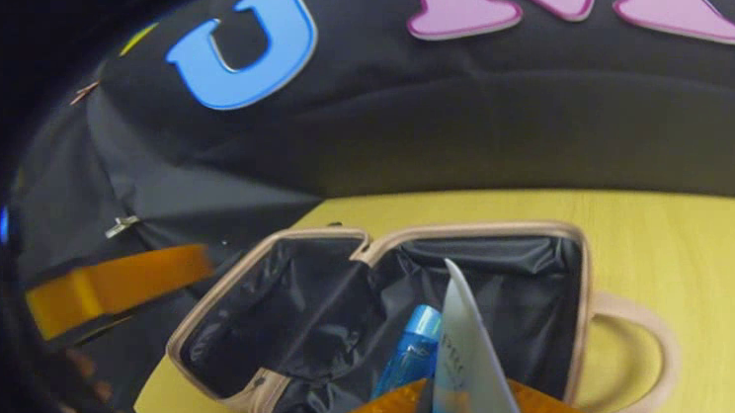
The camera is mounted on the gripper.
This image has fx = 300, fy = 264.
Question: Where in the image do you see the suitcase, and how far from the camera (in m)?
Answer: x=481, y=228, 0.289 metres

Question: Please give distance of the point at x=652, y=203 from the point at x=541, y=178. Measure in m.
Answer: Just about 0.175 metres.

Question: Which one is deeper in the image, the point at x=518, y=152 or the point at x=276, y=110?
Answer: The point at x=276, y=110, it's more distant.

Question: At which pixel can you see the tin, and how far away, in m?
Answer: I don't see the tin anywhere in the frame.

